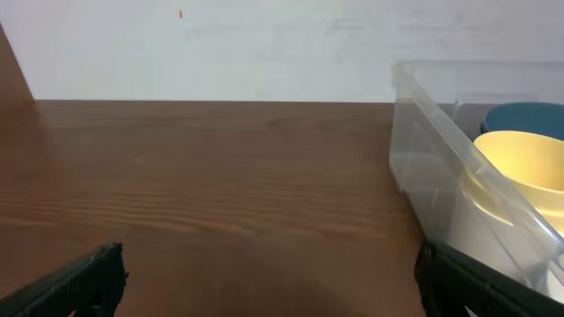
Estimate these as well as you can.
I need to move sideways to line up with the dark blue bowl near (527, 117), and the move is 30.8 centimeters to the right.
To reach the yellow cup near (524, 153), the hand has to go right.
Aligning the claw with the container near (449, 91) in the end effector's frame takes 22.8 centimeters to the right and 3.1 centimeters down.
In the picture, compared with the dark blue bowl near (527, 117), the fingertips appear lower.
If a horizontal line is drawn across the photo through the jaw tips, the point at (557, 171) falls above it.
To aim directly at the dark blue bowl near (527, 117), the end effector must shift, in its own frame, down.
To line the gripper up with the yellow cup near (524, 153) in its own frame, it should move 20.4 centimeters to the right and 3.6 centimeters down.
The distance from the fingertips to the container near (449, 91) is 37.5 centimeters.
